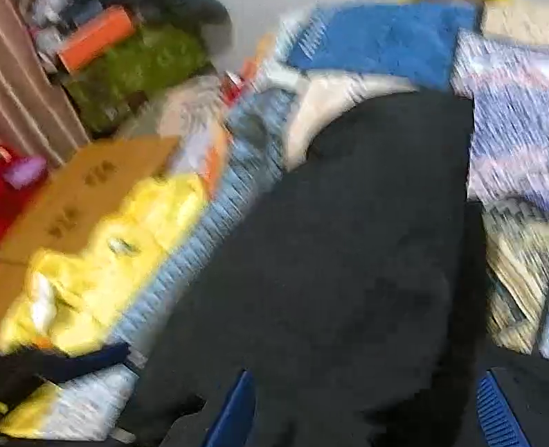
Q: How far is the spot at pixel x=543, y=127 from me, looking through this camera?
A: 37.1 cm
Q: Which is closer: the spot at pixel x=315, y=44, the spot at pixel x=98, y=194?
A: the spot at pixel x=315, y=44
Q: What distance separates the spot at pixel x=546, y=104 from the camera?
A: 38.4 cm
